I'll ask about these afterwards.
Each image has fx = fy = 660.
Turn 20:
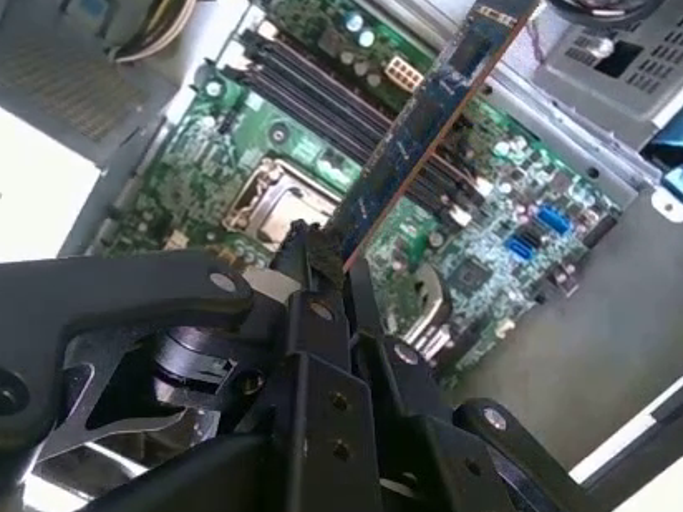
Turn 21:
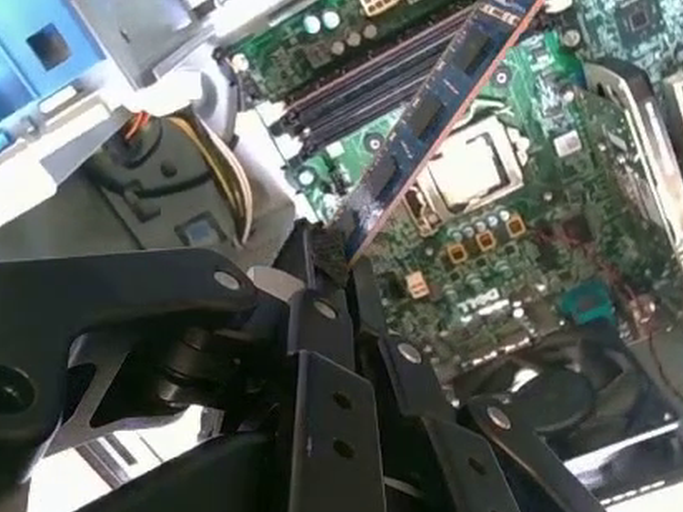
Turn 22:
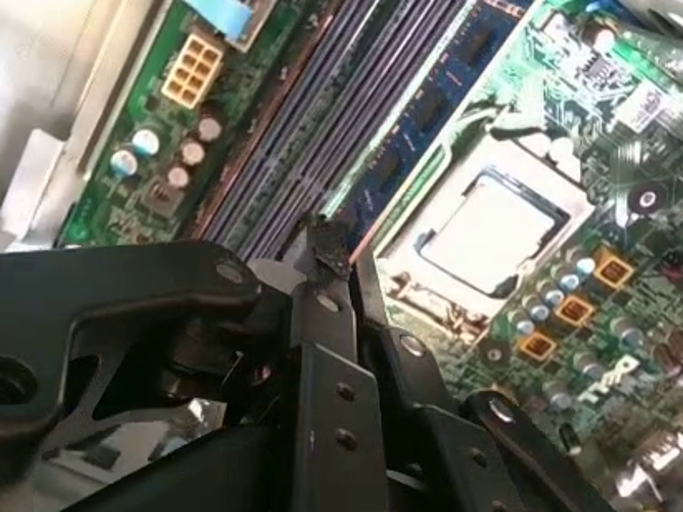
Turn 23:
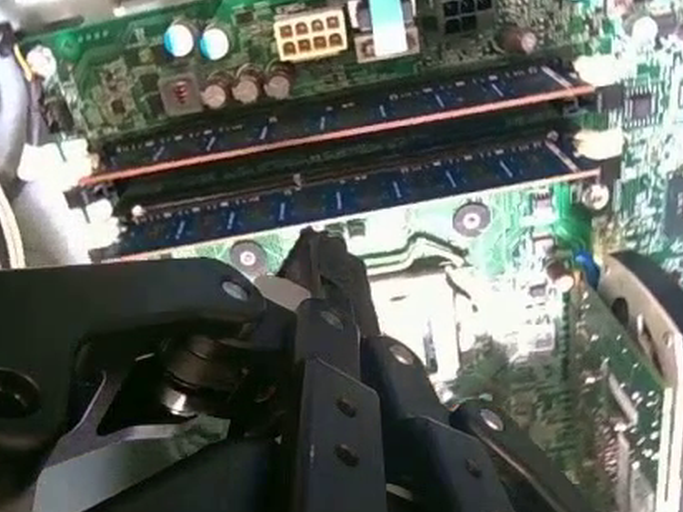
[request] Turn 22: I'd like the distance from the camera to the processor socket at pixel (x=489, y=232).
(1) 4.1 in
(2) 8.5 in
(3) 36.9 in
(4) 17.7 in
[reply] (2)
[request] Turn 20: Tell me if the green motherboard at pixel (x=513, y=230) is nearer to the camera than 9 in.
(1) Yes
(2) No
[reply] (2)
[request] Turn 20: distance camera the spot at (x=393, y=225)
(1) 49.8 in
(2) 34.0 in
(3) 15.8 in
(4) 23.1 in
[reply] (3)
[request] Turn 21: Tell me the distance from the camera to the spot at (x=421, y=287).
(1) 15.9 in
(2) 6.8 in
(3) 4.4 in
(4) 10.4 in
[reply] (1)
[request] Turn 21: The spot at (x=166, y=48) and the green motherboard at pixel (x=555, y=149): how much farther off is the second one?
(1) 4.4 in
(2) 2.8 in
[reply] (1)
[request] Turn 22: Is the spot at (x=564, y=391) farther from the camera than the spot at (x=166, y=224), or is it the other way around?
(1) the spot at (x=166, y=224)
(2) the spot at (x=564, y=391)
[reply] (2)
